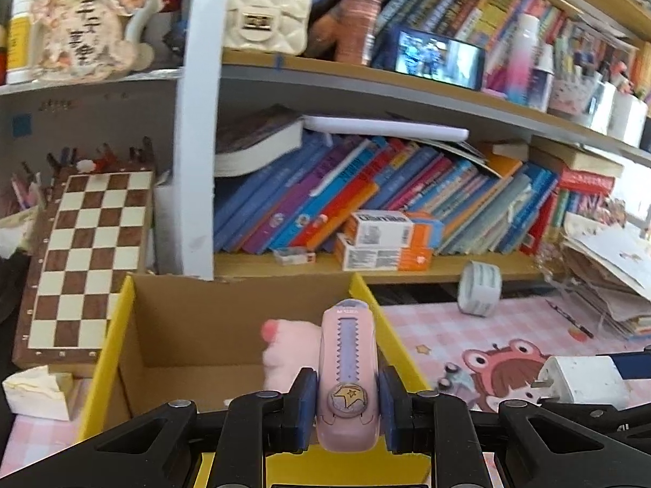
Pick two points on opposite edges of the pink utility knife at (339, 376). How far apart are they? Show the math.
Real size ≈ 1.8 cm
Edges: (319, 376), (376, 376)
Size in pixels = 376 − 319 = 57 px
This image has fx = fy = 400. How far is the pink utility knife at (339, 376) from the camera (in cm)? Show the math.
Distance from the camera = focal length × real size / size in pixels = 400 × 1.8 / 57 = 12.6 cm
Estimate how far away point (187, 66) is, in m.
0.364
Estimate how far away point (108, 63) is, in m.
0.325
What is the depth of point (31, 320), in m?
0.330
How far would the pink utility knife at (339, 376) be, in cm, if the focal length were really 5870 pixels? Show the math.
Distance from the camera = focal length × real size / size in pixels = 5870 × 1.8 / 57 = 185.4 cm
